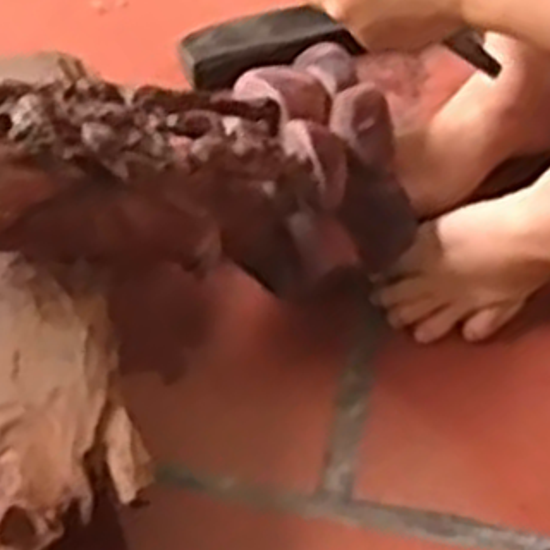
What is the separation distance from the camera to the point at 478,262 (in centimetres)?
81.2

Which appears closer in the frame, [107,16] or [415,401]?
[415,401]

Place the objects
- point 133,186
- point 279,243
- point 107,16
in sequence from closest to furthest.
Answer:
point 133,186, point 279,243, point 107,16

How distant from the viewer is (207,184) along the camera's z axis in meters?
0.736

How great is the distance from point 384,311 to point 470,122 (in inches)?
5.63

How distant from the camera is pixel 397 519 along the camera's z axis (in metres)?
0.759

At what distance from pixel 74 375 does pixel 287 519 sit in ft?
0.507

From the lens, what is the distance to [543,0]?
63.7 centimetres

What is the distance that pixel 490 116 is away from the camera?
2.852 feet

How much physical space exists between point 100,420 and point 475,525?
0.752ft

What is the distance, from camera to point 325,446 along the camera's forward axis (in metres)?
0.782

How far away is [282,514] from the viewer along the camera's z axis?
75.2 cm

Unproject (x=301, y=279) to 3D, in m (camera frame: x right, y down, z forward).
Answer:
(0.016, 0.003, 0.800)

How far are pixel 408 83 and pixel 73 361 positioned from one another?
392 mm

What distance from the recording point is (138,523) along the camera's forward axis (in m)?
0.743

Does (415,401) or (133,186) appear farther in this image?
(415,401)

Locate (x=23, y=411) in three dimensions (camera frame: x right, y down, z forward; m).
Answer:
(-0.135, 0.073, 0.683)

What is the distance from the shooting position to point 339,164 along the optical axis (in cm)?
78.8

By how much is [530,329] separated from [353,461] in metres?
0.155

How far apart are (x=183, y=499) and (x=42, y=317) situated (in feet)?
0.448

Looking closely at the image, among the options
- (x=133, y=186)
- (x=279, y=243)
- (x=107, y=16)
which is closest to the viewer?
(x=133, y=186)

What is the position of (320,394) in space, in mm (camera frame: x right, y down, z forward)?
(28, 73, 797)
